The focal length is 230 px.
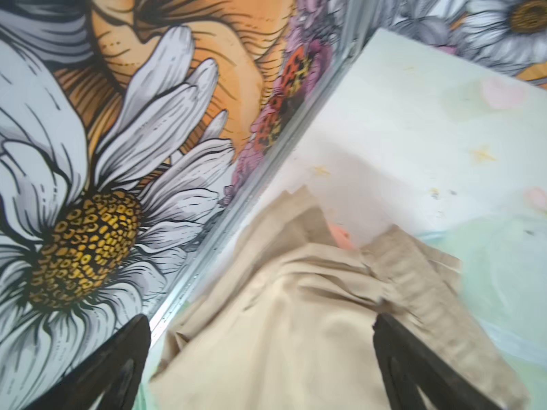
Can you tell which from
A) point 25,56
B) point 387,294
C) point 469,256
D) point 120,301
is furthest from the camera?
point 469,256

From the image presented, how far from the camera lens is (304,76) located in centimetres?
34.1

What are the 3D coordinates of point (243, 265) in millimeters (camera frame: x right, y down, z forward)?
(-28, 52, 211)

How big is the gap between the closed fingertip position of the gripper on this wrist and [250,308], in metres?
0.111

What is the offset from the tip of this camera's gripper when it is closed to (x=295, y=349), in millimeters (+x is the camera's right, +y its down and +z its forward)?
(22, 58, 89)

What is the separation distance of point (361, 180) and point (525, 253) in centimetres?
18.2

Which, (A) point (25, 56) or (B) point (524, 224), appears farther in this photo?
(B) point (524, 224)

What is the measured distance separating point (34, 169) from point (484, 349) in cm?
29.2

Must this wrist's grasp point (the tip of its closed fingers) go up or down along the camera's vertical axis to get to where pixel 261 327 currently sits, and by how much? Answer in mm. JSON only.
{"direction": "down", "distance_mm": 49}

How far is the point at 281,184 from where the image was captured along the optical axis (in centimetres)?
30.9

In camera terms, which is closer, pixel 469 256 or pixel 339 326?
pixel 339 326

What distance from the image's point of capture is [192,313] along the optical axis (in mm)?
215

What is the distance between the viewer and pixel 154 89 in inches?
5.93

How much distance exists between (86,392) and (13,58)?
124 millimetres

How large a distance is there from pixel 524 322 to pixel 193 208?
36.3 cm

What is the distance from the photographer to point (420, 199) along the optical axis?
288 mm

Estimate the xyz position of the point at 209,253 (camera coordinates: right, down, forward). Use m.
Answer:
(-0.095, 0.065, 0.334)

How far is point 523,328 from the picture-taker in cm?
24.5

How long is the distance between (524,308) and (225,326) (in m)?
0.301

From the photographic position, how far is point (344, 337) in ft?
0.559

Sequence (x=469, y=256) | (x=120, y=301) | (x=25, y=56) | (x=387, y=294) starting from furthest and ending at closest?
(x=469, y=256), (x=120, y=301), (x=387, y=294), (x=25, y=56)

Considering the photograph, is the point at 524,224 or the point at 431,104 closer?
the point at 524,224

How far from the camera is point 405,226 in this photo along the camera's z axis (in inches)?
11.08

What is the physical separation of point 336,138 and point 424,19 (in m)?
0.216

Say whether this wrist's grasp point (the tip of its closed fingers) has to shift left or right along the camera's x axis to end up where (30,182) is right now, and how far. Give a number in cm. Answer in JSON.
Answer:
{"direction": "left", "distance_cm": 12.6}

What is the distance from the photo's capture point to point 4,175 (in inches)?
4.22

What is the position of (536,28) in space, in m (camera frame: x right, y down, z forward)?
(0.315, -0.198, 0.285)
